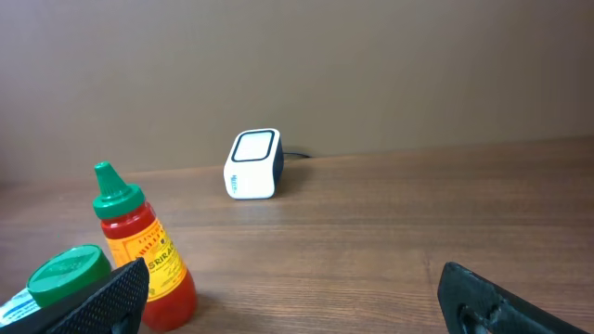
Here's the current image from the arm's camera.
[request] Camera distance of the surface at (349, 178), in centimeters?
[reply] Somewhere near 53.5 cm.
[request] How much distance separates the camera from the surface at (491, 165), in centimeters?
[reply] Looks like 49.5 cm.
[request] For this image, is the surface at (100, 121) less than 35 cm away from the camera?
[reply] no
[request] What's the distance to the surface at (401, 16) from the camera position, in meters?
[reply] Around 0.495 m.
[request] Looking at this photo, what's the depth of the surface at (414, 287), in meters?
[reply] Looks like 0.307 m.
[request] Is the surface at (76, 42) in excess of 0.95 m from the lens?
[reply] no
